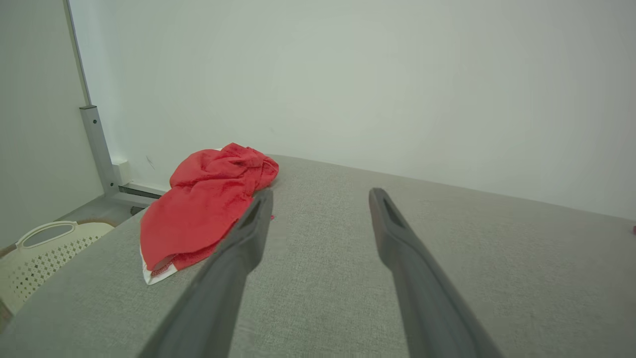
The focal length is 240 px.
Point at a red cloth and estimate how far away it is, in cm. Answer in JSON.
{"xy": [191, 218], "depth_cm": 29.1}
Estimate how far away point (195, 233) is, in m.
0.273
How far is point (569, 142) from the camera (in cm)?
58.0
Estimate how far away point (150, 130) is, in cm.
78.3
